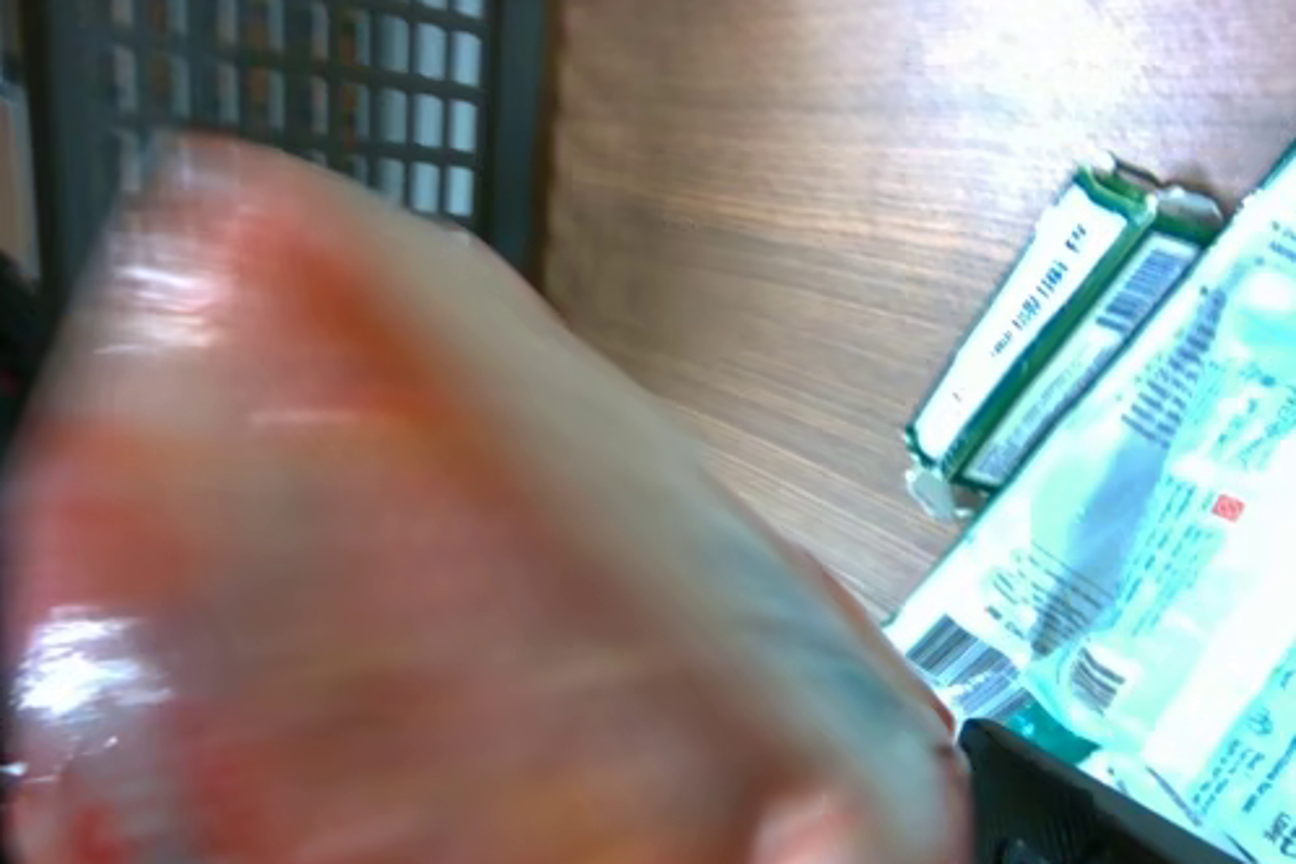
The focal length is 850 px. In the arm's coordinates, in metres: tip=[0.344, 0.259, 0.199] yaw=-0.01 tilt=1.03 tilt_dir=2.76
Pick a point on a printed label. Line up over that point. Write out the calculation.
Printed label: at (1078, 230)
Going straight down, the gripper lands at: (1219, 564)
Gap right in the image ≈ -0.042 m
Gap up in the image ≈ 0.079 m
Image right, in the arm's axes = (cos(yaw), sin(yaw)) = (cos(-0.01), sin(-0.01)) = (1.000, -0.010)
Image up, in the arm's axes = (-sin(yaw), cos(yaw)) = (0.010, 1.000)
Move = gap right × image right + gap up × image up = -0.042 × (1.000, -0.010) + 0.079 × (0.010, 1.000) = (-0.041, 0.079) m
Target = tip + move = (0.344, 0.259) + (-0.041, 0.079) = (0.303, 0.338) m
Length of the move = √((-0.041)² + 0.079²) = 0.089 m
Lined up to begin with (within 0.02 m)? 0.089 ≥ 0.02, so no
